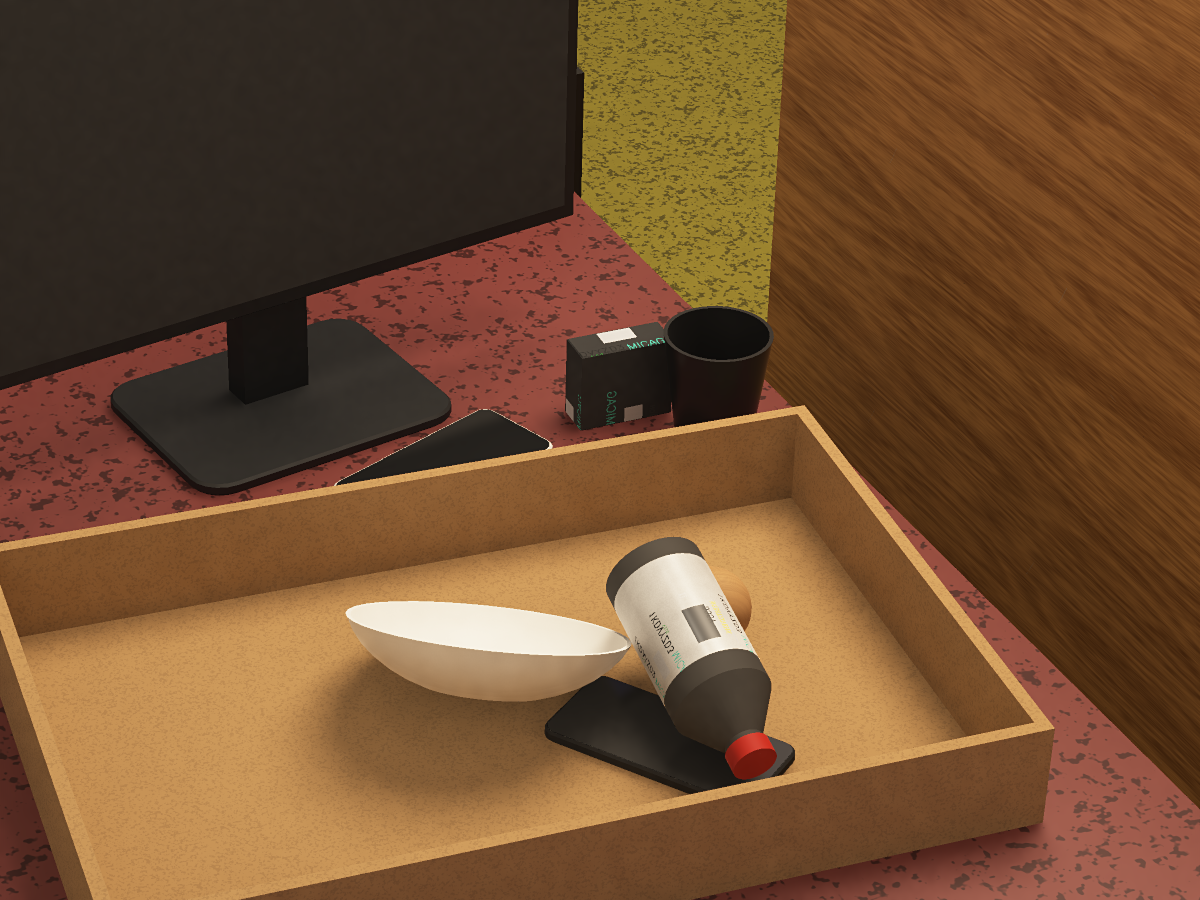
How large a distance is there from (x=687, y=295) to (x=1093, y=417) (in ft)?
5.792

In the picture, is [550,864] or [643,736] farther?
[643,736]

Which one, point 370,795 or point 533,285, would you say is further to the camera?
point 533,285

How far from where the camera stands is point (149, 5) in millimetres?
2186

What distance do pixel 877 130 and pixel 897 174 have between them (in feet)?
0.141

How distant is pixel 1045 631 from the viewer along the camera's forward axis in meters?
2.592

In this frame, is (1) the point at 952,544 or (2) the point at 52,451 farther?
(1) the point at 952,544

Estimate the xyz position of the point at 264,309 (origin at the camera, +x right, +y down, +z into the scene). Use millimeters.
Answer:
(-249, -104, 2381)

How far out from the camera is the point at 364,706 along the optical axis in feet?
6.933

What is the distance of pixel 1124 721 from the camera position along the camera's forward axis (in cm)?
251.2

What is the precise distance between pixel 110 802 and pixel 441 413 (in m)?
0.499

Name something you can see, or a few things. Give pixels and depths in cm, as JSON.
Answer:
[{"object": "box", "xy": [617, 376], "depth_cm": 239.9}, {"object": "phone", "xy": [646, 738], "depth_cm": 207.9}]

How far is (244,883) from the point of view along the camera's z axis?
1.960m

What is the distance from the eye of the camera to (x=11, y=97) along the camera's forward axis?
2156 mm

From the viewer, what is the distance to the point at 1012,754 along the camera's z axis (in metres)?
1.993

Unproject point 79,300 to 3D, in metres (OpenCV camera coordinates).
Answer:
(-0.368, -0.106, 2.266)

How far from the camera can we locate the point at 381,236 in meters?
2.400

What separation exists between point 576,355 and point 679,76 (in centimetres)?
240.4
